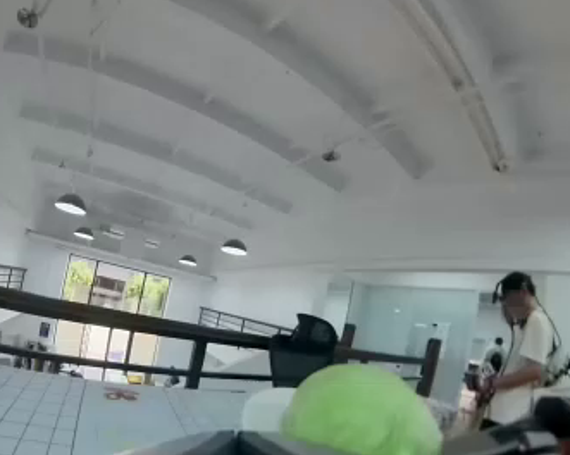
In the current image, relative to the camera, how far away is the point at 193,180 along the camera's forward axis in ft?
15.505

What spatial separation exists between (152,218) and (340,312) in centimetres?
472.1

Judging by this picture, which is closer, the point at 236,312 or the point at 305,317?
the point at 305,317

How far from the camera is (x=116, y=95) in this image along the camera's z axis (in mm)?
3083

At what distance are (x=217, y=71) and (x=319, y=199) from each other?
2859mm

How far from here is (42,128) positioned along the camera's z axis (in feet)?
10.472

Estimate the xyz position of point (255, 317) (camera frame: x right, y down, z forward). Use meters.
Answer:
(-0.577, 1.868, 5.173)

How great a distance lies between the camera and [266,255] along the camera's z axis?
5544 millimetres

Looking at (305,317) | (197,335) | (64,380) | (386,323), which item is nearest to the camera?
(64,380)

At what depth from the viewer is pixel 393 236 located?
13.611 feet

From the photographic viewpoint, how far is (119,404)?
0.552 m

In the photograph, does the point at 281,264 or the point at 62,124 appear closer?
the point at 62,124

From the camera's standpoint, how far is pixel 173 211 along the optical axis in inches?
224.54

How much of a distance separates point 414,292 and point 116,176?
6304mm

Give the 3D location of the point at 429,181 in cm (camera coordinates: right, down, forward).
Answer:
(220.6, -76.7, 401.6)

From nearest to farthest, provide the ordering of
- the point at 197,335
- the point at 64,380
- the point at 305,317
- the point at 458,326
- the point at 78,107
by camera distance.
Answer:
the point at 64,380, the point at 197,335, the point at 305,317, the point at 78,107, the point at 458,326

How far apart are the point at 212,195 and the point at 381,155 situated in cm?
309.6

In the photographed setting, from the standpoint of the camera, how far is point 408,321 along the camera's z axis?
192.99 inches

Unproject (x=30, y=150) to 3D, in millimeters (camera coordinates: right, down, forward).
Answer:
(-4491, -1792, 3538)

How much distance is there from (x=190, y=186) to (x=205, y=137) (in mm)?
1313

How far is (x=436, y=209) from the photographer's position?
396.4 centimetres

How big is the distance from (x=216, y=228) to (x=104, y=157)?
2.871m

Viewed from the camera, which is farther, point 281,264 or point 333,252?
point 281,264
